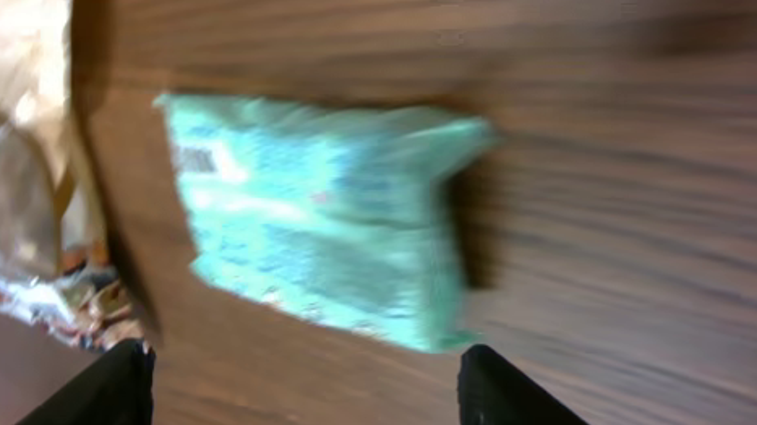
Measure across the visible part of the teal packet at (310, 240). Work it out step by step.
True span ~ 7.0 cm
Opposite edges: (301, 316), (326, 108)
Span in the image = sqrt((326 - 301)**2 + (316 - 108)**2) = 209 px
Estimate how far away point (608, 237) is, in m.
0.142
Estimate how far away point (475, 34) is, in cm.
14.2
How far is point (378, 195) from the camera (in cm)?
14.1
